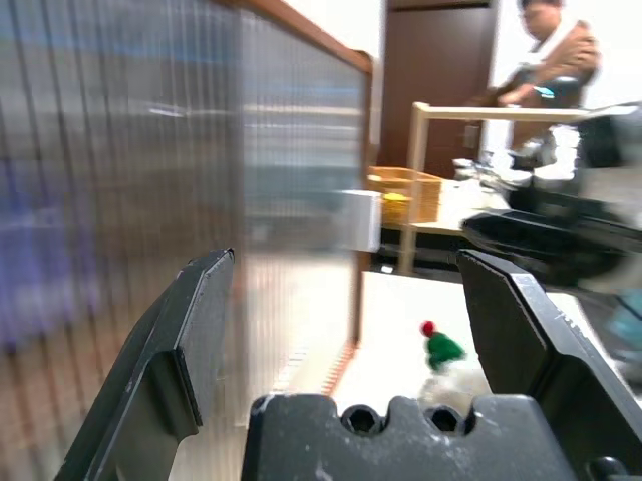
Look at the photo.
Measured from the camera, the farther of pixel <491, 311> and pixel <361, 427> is pixel <491, 311>.
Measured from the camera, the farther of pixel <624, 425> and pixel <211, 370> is pixel <211, 370>.
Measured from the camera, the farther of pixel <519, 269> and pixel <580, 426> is pixel <519, 269>.
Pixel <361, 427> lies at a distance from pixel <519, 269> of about five centimetres.
